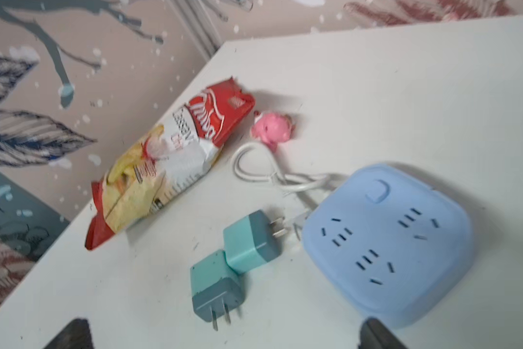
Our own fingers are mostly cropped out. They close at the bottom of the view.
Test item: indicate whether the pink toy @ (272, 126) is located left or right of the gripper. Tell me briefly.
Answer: Pretty sure it's right.
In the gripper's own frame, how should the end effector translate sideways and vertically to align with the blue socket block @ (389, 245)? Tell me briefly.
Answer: Move the gripper 11.9 cm right and 7.4 cm down.
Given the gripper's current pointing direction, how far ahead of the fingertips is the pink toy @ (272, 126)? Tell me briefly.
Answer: The pink toy @ (272, 126) is 29.1 cm ahead.
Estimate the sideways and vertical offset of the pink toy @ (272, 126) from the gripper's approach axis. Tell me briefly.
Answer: The gripper should go 6.1 cm right and 6.6 cm down.
